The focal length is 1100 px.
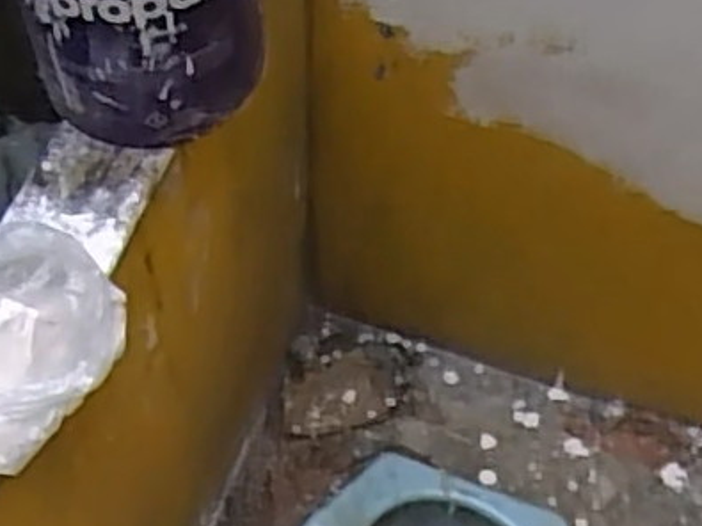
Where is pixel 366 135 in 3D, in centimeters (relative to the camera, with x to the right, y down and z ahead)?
(1.6, -13.6, 117.3)

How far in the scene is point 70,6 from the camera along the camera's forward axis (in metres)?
0.686

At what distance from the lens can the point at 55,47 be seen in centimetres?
72.8

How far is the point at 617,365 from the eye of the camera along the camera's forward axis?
4.376 feet

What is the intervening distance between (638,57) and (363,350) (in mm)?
633

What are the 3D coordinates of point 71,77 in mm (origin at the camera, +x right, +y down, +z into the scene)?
(-196, -131, 753)

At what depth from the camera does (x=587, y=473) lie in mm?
1448

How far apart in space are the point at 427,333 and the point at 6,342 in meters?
0.858

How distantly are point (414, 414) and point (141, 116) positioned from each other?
0.799m

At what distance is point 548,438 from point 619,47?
0.644 metres

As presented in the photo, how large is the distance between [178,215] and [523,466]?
29.71 inches

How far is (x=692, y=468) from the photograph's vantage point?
56.99 inches

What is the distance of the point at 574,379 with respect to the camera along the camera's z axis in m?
1.464

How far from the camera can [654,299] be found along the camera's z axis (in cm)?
121.1

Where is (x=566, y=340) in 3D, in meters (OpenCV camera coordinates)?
(0.248, 0.089, 1.328)

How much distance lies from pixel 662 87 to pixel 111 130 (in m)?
0.495

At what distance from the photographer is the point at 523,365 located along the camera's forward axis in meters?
1.473

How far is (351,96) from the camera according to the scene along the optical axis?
113.5 centimetres
